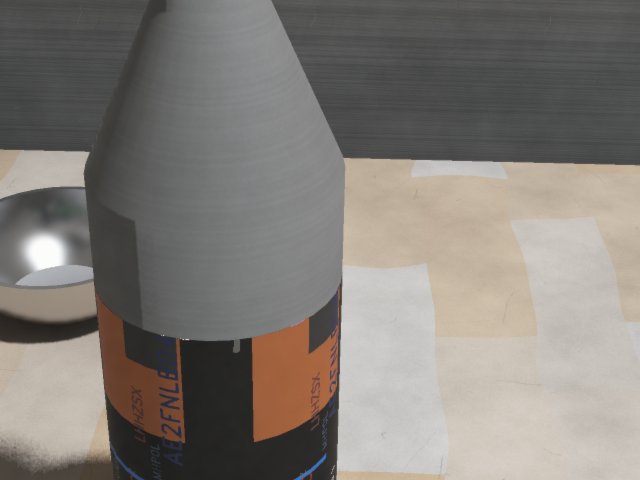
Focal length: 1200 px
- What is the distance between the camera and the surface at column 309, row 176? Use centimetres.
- 32.9 cm.
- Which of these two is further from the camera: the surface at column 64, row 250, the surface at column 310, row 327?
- The surface at column 64, row 250.
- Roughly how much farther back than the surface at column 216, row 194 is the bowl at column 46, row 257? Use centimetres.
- 32.6 cm.
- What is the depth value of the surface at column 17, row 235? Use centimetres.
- 63.9 cm.
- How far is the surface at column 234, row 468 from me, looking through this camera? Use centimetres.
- 36.1 cm.
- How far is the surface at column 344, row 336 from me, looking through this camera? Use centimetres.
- 59.8 cm.
